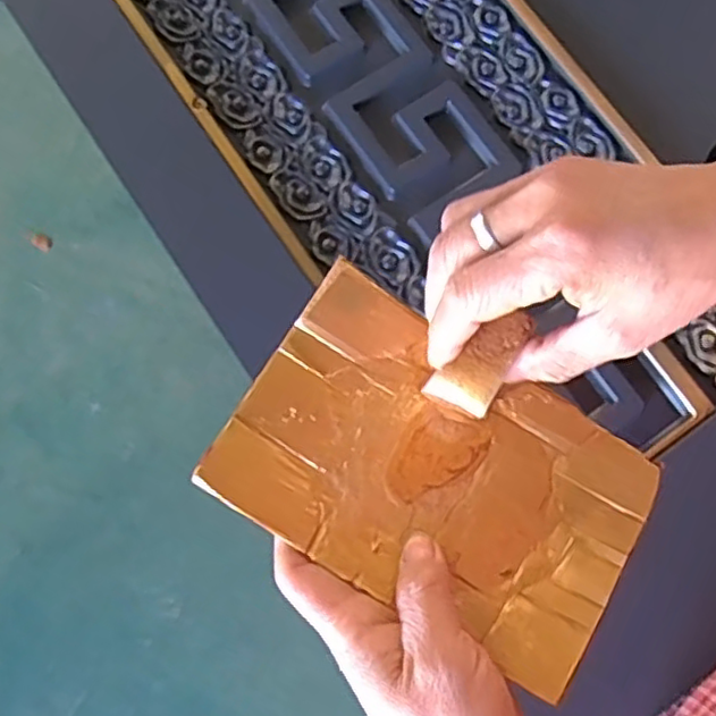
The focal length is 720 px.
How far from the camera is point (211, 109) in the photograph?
21.42 inches

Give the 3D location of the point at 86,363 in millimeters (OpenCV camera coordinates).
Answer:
(-452, 9, 1243)

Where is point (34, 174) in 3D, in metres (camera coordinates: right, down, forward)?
(-0.580, -0.331, 1.332)

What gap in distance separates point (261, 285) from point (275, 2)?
0.236 m

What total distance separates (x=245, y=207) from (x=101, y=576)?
2.915ft

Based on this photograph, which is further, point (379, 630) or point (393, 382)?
point (393, 382)

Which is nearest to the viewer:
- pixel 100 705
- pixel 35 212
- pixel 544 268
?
pixel 544 268

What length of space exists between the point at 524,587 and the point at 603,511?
0.046 meters

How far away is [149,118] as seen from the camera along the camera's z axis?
0.526 m

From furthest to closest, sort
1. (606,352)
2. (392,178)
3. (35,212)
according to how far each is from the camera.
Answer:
(35,212)
(392,178)
(606,352)

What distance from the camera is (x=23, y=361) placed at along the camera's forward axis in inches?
48.90

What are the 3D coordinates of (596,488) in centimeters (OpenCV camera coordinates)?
(10.1, 5.5, 30.4)

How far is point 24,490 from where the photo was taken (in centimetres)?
121.2

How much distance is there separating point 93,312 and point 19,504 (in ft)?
1.086

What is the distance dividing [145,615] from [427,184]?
0.937m

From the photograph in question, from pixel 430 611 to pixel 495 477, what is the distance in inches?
2.63

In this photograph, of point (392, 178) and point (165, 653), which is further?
point (165, 653)

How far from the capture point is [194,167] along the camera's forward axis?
0.517m

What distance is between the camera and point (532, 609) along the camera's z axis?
291 mm

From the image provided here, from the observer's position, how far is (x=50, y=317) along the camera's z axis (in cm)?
126.8

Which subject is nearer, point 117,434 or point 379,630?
point 379,630

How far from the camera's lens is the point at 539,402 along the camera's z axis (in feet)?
1.027

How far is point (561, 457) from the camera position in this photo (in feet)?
1.016
